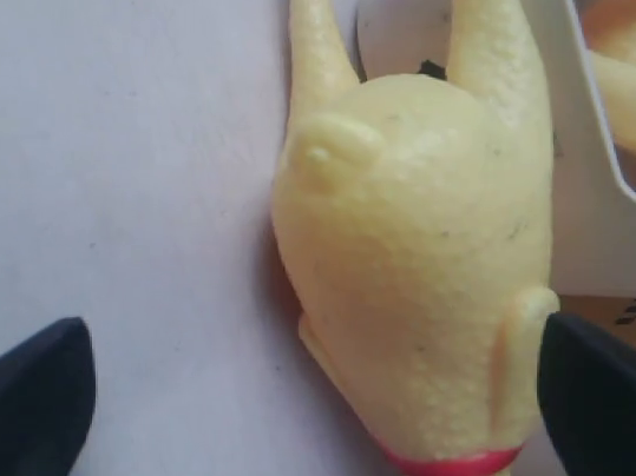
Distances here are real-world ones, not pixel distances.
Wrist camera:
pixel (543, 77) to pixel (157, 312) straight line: 5 in.
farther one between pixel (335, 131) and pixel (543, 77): Pixel (543, 77).
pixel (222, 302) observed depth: 7 in.
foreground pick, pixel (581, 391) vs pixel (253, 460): Pixel (581, 391).
